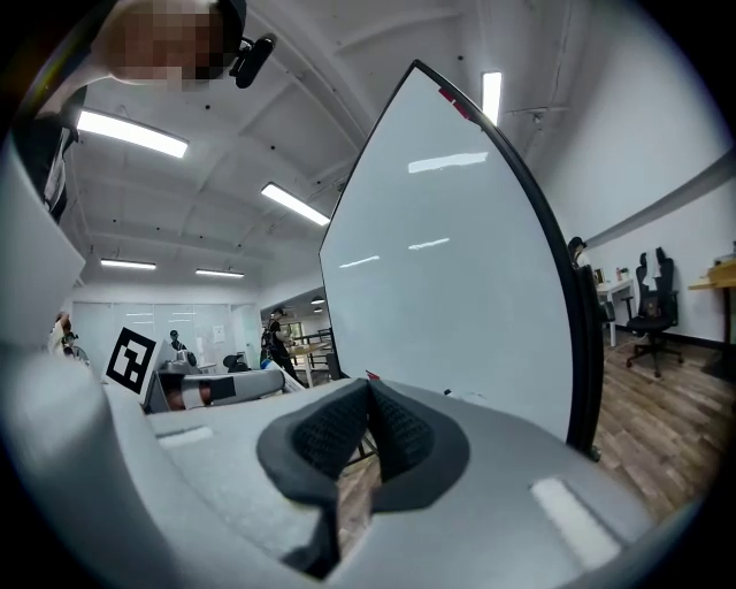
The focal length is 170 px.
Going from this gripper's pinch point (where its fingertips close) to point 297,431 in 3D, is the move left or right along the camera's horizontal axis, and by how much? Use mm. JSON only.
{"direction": "left", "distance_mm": 19}

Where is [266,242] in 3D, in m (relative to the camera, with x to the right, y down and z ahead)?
(-2.819, -1.406, 4.221)

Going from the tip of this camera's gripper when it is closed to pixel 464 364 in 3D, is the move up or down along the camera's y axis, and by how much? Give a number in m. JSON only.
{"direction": "down", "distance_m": 0.082}

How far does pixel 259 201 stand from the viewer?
9.476 ft

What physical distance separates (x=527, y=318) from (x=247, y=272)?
664.1 cm

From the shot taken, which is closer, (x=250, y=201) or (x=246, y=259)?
(x=250, y=201)

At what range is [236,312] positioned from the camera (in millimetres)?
4744

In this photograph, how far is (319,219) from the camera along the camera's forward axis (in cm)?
267.1

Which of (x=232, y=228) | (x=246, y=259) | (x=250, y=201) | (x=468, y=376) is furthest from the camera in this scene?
(x=246, y=259)

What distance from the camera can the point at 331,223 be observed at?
36.66 inches

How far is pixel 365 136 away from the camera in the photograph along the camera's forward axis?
1.918 metres

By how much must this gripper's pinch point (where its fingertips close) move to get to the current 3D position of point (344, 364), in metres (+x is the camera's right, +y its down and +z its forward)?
(-0.153, 0.398, 0.947)

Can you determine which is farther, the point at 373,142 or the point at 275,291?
the point at 275,291

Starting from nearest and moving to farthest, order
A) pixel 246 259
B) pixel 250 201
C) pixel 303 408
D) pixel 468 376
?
pixel 303 408 → pixel 468 376 → pixel 250 201 → pixel 246 259

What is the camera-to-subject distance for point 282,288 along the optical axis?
4.714 meters

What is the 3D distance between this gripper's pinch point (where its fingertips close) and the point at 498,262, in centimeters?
25.1

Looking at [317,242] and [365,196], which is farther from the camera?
[317,242]

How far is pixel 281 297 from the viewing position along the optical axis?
473.4cm

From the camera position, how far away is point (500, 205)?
7.93 inches

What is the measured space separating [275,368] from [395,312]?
0.361 m

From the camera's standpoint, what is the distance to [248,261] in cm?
496.9

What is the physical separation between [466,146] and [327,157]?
118.45 inches

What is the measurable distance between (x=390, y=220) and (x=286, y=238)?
467.5cm

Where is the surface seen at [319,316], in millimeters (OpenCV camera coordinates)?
(-1444, 673, 4832)

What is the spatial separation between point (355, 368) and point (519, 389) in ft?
2.544

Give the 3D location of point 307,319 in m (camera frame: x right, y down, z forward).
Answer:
(-1.842, 0.768, 4.964)

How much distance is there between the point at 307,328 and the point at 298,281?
147.3 centimetres
